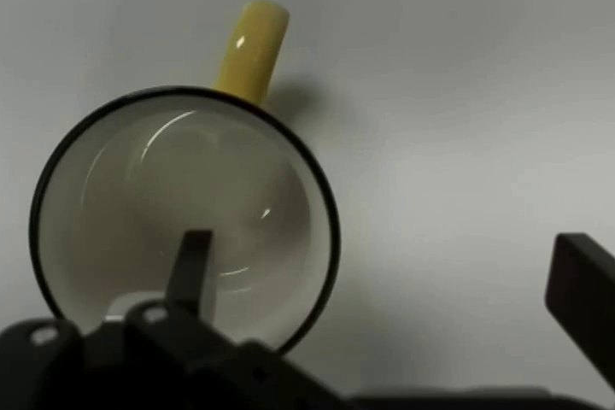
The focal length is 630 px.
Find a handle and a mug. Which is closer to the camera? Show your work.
Handle: pixel (254, 42), depth: about 19.7 cm
Mug: pixel (179, 161), depth: about 23.9 cm
Depths: 19.7 < 23.9
Closer: handle
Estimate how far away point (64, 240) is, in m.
0.206
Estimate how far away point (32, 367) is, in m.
0.099
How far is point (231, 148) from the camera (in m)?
0.240
